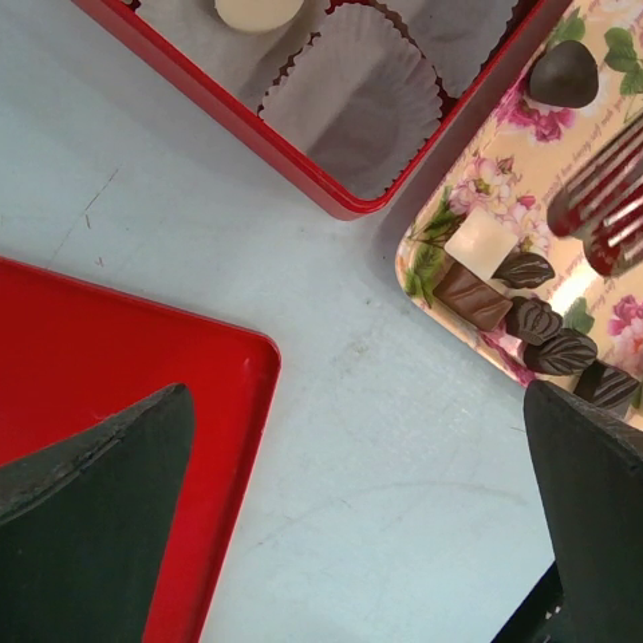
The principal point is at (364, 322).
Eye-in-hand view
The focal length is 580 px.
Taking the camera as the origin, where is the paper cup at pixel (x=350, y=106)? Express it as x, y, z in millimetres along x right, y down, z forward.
(-7, -104, 277)

